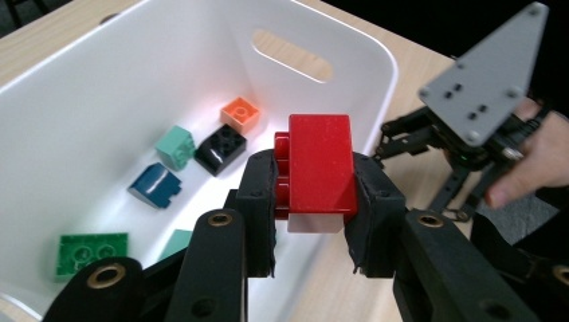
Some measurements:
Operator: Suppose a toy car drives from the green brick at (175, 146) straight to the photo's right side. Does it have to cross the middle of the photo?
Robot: Yes
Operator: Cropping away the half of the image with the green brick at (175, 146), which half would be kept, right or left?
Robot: Right
